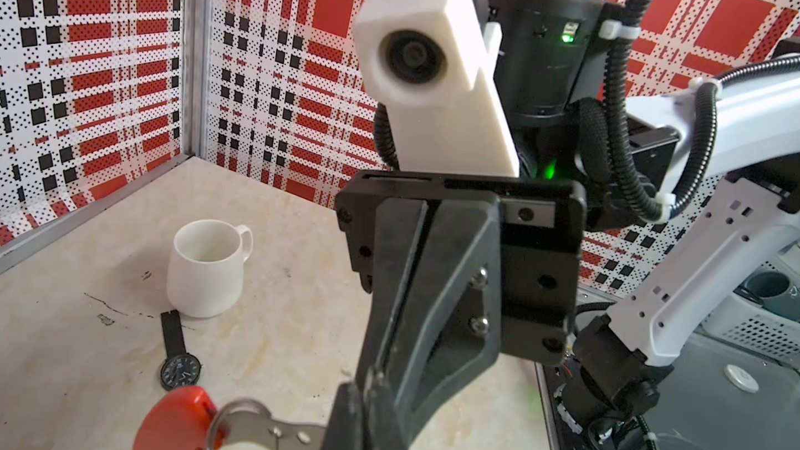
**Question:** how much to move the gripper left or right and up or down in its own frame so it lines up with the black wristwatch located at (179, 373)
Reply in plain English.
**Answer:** Shift 19.8 cm left and 26.3 cm down.

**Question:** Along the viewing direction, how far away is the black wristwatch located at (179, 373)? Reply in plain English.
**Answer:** Looks like 41.0 cm.

